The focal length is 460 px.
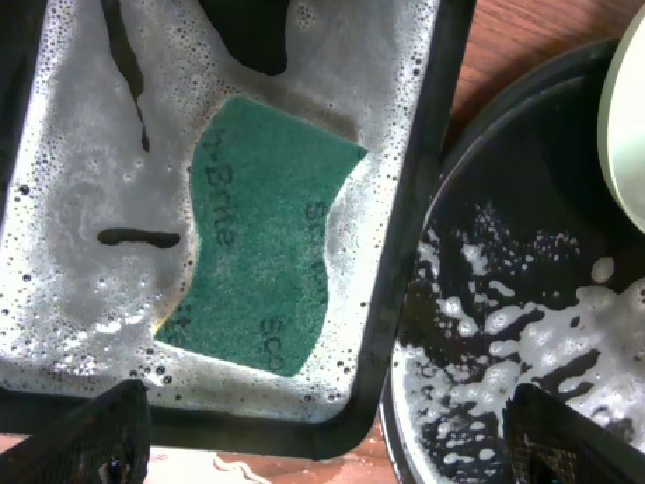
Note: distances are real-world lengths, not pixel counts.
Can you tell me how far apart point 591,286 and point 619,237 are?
0.04 metres

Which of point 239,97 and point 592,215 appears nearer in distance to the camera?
point 239,97

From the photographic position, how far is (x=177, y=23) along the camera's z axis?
0.21 m

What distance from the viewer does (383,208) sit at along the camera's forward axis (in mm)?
240

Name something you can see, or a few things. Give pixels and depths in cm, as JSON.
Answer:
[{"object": "green sponge", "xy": [262, 233], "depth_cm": 20.5}]

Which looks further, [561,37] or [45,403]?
[561,37]

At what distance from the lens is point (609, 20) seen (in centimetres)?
27.6

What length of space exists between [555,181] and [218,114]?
201 millimetres

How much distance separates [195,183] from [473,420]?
0.698 feet

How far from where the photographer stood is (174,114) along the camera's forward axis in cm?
21.0

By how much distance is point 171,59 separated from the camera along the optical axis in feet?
0.68

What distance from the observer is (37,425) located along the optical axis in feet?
0.64

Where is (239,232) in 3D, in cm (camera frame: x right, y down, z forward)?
(-3.7, -0.4, 20.2)

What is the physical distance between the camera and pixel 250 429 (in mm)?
228

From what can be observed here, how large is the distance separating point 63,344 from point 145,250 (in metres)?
0.06

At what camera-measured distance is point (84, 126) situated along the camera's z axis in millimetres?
201

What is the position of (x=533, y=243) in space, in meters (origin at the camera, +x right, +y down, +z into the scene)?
(0.127, 0.001, 0.272)
